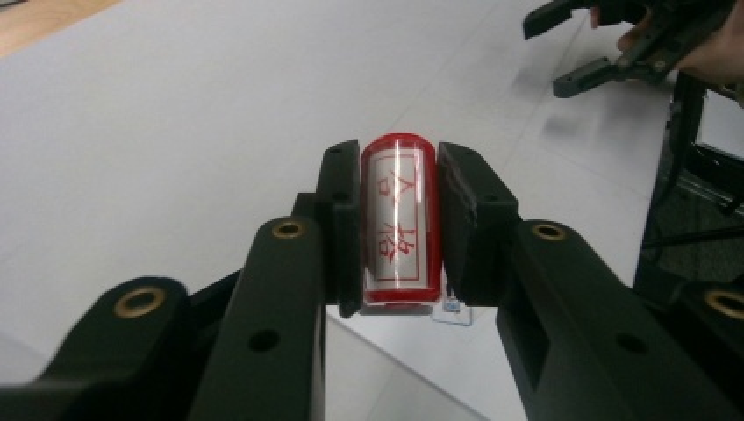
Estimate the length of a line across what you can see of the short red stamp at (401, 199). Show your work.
True size ≈ 4.7 cm
Opposite edges: (401, 134), (401, 304)
Size in the image = 304 − 134 = 170 px
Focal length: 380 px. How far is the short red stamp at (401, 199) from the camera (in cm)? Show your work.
Distance from the camera = focal length × true size / size in the image = 380 × 4.7 / 170 = 10.5 cm
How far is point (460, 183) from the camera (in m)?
0.092
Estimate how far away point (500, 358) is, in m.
0.214
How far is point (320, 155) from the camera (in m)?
0.284
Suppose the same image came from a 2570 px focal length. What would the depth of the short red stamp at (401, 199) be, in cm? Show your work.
Distance from the camera = focal length × true size / size in the image = 2570 × 4.7 / 170 = 71.1 cm
